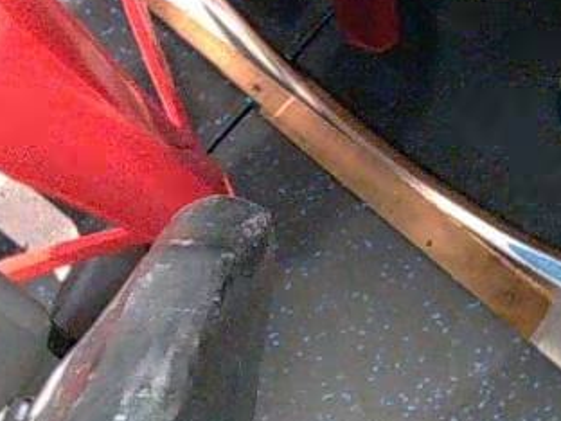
1. Checking: how far is pixel column 54, row 299 from my camera right now?
approximately 685 mm
2. between pixel column 155, row 299 and pixel column 452, row 306 which is further from camera
pixel column 452, row 306
3. Pixel column 157, row 340 and pixel column 378, row 394: how much farther off is the second one?
approximately 606 mm
4. is pixel column 132, row 108 further away than 300 mm from cam
Yes or no?
yes
5. Need depth of pixel column 177, row 13 from the camera.
approximately 823 mm
